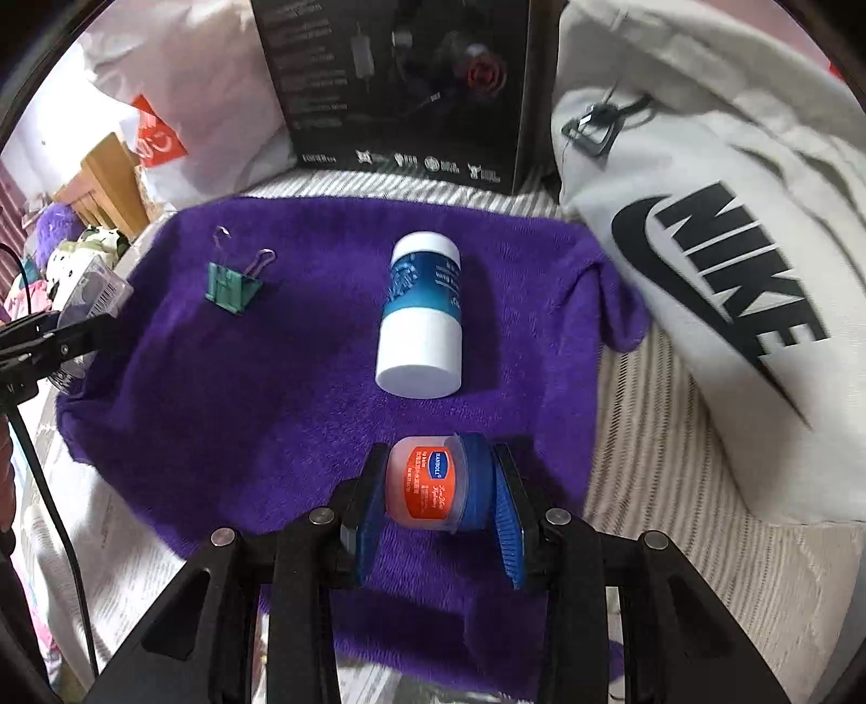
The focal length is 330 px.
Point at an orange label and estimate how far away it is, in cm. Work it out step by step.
Pixel: (428, 482)
Edges: (404, 482), (455, 482)
Apparent span = 455 - 404 = 51 px
Real span ≈ 1.7 cm
Distance = focal length * real span / apparent span = 330 * 1.7 / 51 = 11.0 cm
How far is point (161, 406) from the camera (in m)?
0.158
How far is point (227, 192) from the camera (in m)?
0.252
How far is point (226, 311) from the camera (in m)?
0.186
